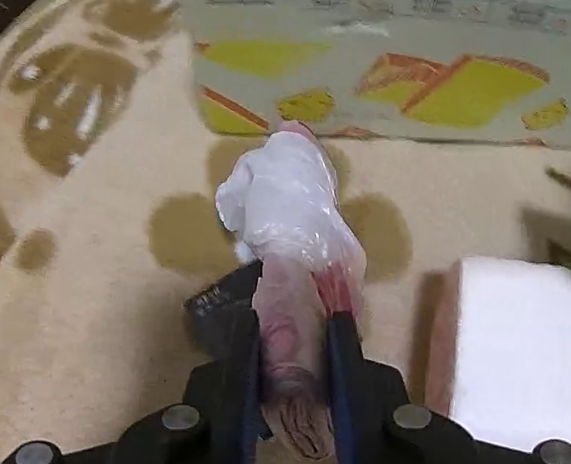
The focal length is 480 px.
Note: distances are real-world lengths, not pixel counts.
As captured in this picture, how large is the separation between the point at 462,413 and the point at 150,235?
15.5 cm

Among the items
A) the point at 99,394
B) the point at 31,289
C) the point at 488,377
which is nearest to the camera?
the point at 488,377

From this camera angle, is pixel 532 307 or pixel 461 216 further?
pixel 461 216

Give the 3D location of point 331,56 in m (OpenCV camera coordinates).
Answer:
(0.019, -0.074, 0.194)

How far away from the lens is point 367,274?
0.214 m

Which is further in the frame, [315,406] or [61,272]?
[61,272]

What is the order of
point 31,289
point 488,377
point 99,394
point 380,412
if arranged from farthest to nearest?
point 31,289 → point 99,394 → point 488,377 → point 380,412

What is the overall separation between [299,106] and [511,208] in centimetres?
12.1

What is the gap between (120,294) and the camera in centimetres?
20.6

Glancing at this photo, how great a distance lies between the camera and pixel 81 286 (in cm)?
20.7

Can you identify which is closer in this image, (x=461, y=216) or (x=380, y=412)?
(x=380, y=412)

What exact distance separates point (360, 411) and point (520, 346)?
9.4cm

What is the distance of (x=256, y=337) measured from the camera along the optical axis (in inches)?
4.13

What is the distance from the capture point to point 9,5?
0.982 meters

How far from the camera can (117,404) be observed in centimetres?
18.3

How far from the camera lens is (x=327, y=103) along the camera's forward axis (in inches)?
8.84

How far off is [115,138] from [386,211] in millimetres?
149

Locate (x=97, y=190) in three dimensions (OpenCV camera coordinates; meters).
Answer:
(-0.096, -0.020, 0.233)

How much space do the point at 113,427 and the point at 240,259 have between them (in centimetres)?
9.3

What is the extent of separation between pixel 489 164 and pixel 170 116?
17.7cm

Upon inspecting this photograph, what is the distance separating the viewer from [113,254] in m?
0.215

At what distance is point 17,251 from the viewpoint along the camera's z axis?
216mm

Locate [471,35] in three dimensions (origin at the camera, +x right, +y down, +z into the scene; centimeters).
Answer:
(7.7, -8.0, 17.6)
